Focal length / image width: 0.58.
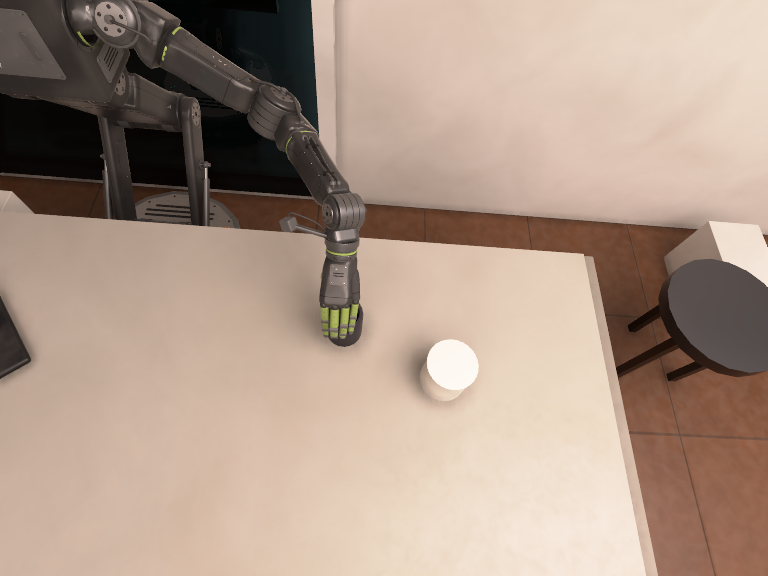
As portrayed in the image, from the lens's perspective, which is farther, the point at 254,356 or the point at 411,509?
the point at 254,356

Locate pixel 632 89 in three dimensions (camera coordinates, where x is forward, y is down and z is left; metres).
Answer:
(1.544, -0.676, -0.846)

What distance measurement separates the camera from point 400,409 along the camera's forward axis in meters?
0.959

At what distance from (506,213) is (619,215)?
1.763 feet

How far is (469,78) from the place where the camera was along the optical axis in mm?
1527

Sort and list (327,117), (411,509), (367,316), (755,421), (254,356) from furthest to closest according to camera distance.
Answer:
1. (755,421)
2. (327,117)
3. (367,316)
4. (254,356)
5. (411,509)

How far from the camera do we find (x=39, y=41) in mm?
850

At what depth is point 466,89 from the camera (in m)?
1.566

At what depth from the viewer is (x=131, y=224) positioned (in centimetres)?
110.5

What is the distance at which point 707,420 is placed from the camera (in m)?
1.814

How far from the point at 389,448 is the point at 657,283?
5.716 ft

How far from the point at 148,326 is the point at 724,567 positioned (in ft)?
6.588

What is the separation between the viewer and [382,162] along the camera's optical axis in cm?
190.1

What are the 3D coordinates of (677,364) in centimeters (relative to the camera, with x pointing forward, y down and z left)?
(191.3, 32.3, -123.7)

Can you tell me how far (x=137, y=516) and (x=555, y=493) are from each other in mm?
799

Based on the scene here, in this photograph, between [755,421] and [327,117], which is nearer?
[327,117]

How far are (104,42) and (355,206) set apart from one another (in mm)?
573

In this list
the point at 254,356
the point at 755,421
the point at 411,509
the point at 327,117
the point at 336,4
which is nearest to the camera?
the point at 411,509

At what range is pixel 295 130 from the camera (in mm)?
889

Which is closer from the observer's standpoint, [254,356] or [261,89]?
[261,89]

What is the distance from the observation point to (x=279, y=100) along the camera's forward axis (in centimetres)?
89.4

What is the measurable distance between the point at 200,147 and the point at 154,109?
26.5cm

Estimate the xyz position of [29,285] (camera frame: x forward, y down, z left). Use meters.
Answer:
(1.014, -0.006, 0.792)
